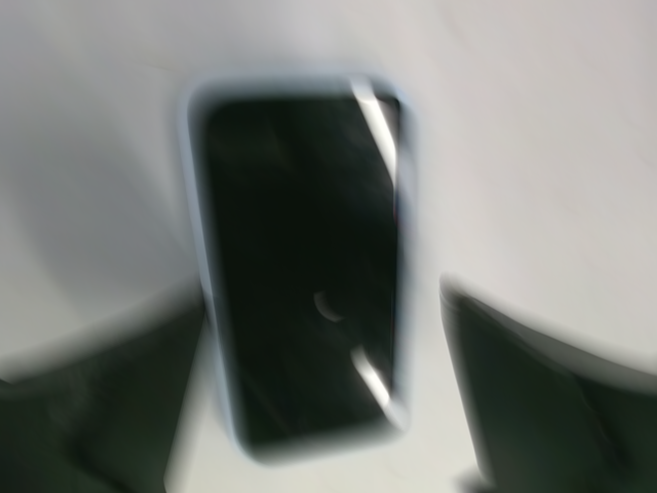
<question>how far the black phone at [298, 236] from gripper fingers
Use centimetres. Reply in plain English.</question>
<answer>About 2.6 centimetres.</answer>
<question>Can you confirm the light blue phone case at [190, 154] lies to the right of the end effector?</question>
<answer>no</answer>
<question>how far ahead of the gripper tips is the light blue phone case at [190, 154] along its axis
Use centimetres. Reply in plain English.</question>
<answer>The light blue phone case at [190, 154] is 2.3 centimetres ahead.</answer>
